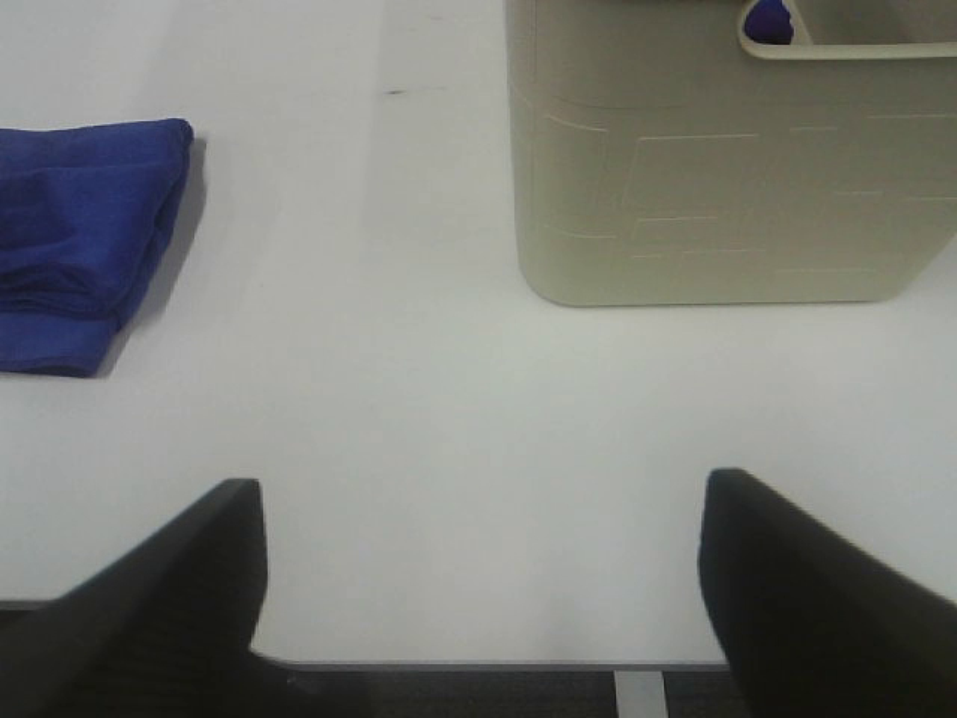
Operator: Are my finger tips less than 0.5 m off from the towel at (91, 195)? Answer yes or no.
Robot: Yes
